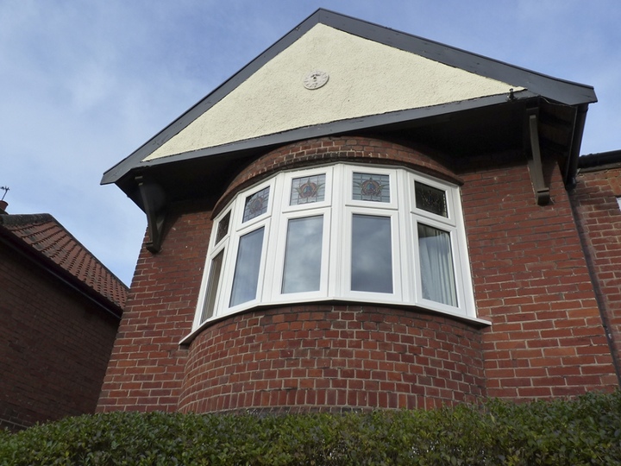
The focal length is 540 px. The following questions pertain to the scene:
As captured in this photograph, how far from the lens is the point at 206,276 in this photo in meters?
7.45

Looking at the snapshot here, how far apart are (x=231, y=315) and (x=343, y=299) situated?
52.8 inches

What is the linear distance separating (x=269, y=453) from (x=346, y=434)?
0.53m

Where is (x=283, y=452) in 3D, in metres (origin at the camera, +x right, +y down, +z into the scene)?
(-0.18, 1.46, 3.60)

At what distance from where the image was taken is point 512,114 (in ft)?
21.7

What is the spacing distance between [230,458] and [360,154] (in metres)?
4.23

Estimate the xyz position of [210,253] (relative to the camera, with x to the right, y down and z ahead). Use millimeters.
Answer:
(-1404, 286, 7645)

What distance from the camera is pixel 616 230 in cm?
674

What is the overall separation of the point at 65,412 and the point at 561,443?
903 centimetres

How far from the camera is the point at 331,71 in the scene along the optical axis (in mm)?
8062

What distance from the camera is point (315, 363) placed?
542cm

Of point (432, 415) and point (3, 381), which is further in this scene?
point (3, 381)

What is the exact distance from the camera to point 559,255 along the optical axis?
6.13 metres

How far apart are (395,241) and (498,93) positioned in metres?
2.21

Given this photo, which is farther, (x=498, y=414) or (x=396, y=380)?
(x=396, y=380)

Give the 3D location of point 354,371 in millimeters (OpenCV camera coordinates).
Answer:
(437, 1361, 5332)

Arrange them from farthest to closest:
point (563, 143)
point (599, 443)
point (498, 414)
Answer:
point (563, 143), point (498, 414), point (599, 443)

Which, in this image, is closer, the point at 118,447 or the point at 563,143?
the point at 118,447

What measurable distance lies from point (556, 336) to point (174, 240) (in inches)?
208

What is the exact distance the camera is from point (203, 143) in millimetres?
7996

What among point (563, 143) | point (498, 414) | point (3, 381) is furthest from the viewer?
point (3, 381)

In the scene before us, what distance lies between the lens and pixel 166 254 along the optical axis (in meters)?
7.95

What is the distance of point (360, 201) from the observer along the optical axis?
6.55m
